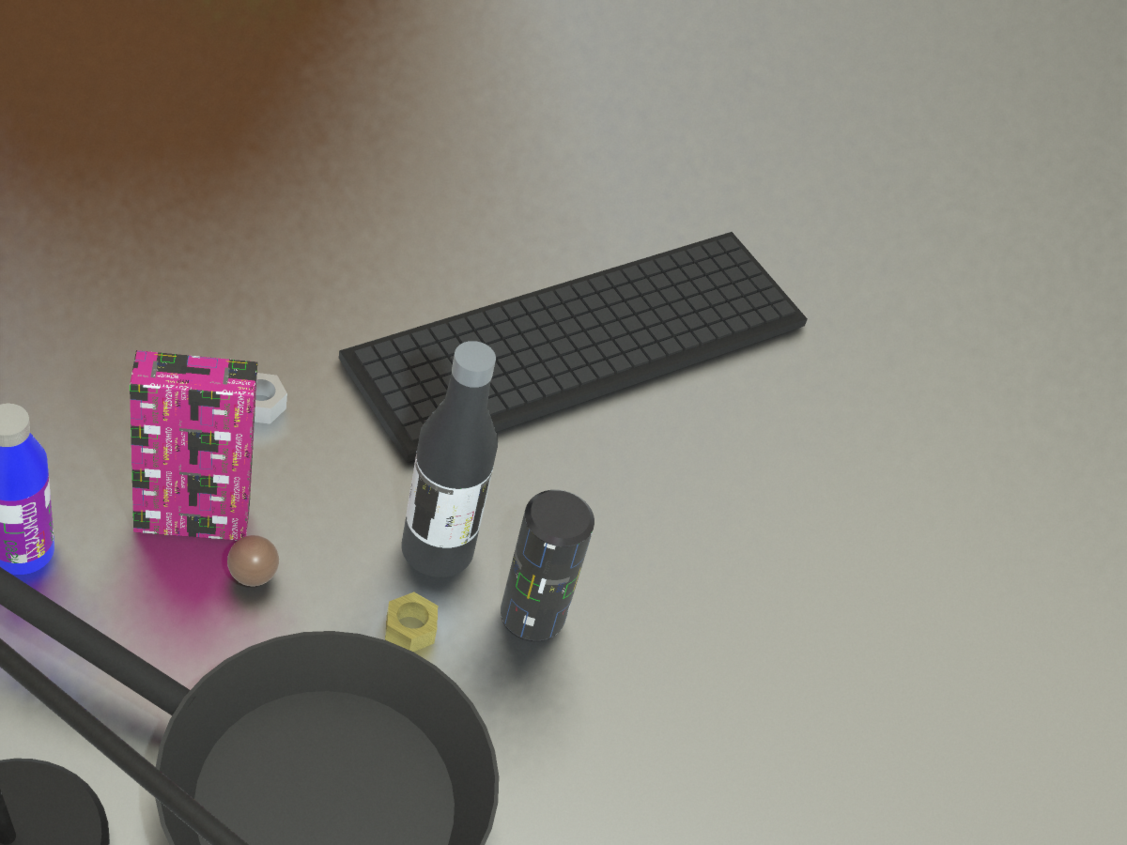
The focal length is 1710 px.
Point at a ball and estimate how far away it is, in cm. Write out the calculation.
Position in the image: (253, 560)
Edge pixels: (227, 560), (278, 560)
Size in pixels = 278 - 227 = 51 px
Actual size ≈ 3.9 cm
Depth = focal length * actual size / size in pixels = 1710 * 3.9 / 51 = 130.8 cm
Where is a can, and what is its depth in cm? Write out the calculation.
Position in the image: (547, 564)
Edge pixels: (514, 555), (579, 575)
Size in pixels = sqrt((579 - 514)^2 + (575 - 555)^2) = 68 px
Actual size ≈ 5.1 cm
Depth = focal length * actual size / size in pixels = 1710 * 5.1 / 68 = 128.2 cm
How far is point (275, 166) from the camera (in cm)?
166.8
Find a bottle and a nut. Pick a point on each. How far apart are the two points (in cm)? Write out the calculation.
Bottle: at (453, 469), depth ≈ 127.8 cm
Nut: at (416, 610), depth ≈ 134.3 cm
Gap in the image plane ≈ 11.7 cm
Depth gap = 134.3 - 127.8 = 6.5 cm
Straight-line distance = sqrt(gap in the image plane^2 + depth gap^2) = sqrt(11.7^2 + 6.5^2) = 13.4 cm
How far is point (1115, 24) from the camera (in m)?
2.098
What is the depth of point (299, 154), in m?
1.685
